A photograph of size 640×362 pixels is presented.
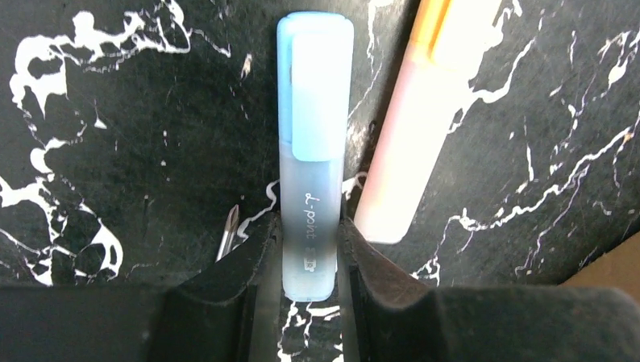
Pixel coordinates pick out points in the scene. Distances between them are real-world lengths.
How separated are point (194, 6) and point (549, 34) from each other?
0.12m

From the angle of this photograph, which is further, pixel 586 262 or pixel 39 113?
pixel 586 262

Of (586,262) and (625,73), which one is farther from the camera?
(586,262)

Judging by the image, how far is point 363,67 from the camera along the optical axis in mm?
123

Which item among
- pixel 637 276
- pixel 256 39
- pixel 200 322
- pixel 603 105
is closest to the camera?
pixel 200 322

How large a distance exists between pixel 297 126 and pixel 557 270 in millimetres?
166

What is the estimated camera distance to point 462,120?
0.14 meters

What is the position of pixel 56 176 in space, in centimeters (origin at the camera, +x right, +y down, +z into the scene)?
(-10.1, -0.2, 13.0)

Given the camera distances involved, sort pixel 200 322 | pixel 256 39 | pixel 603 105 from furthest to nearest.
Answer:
pixel 603 105 > pixel 256 39 > pixel 200 322

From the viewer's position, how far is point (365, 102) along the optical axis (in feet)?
0.42

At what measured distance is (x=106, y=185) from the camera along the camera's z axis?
13.4cm

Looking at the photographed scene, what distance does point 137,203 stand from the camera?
139 mm

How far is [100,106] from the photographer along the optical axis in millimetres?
120

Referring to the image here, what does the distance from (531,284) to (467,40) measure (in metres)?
0.15

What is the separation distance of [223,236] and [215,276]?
6.9 centimetres

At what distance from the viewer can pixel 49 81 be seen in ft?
0.37

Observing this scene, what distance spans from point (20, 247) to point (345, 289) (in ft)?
0.46

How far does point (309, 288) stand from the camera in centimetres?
15.1

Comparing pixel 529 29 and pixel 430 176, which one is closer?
pixel 529 29

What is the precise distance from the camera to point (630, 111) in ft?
0.47

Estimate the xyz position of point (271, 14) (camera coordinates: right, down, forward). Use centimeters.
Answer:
(-1.6, -5.4, 11.1)

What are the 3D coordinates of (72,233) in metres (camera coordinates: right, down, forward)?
(-0.104, 0.022, 0.143)

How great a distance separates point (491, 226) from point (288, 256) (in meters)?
0.10
